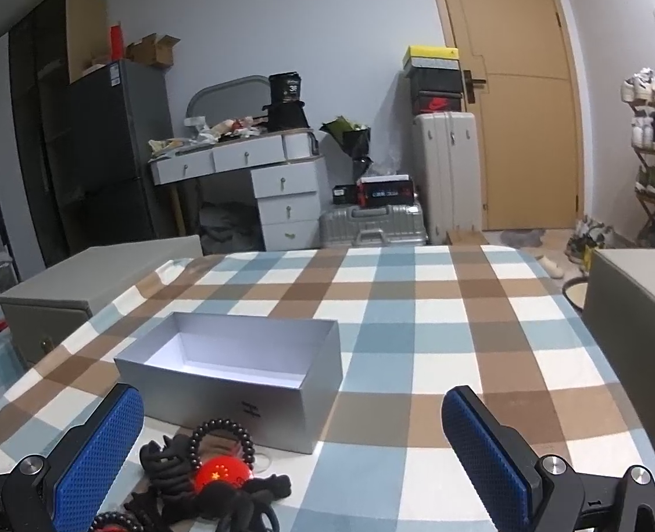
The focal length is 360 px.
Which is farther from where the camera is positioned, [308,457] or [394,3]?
[394,3]

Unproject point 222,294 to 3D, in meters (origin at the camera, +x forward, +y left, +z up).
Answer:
(0.553, 0.167, -0.045)

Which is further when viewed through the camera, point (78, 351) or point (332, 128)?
point (332, 128)

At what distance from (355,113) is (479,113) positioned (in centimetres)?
77.2

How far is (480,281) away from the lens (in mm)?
483

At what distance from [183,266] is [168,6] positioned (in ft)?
7.715

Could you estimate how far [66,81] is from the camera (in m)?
1.715

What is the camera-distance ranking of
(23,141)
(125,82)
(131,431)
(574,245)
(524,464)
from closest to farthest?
(524,464) < (131,431) < (574,245) < (125,82) < (23,141)

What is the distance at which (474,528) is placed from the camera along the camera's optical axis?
158 millimetres

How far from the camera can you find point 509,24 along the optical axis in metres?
1.666

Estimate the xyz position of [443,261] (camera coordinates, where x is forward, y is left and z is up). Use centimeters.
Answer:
(57.3, -19.3, 0.8)

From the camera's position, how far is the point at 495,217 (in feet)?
7.030

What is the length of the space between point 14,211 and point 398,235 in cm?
296.6

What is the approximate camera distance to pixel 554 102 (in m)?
1.796

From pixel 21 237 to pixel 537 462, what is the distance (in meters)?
3.375

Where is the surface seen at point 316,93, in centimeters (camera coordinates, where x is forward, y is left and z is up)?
(201.9, 5.0, 105.6)

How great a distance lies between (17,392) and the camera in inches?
11.80

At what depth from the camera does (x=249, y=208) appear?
216.9 centimetres

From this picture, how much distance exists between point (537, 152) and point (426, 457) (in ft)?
7.602

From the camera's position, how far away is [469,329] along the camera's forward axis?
37.3cm

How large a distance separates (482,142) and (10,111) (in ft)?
11.415

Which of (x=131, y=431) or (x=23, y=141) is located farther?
(x=23, y=141)

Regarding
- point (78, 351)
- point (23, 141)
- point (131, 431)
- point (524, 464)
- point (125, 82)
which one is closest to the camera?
point (524, 464)
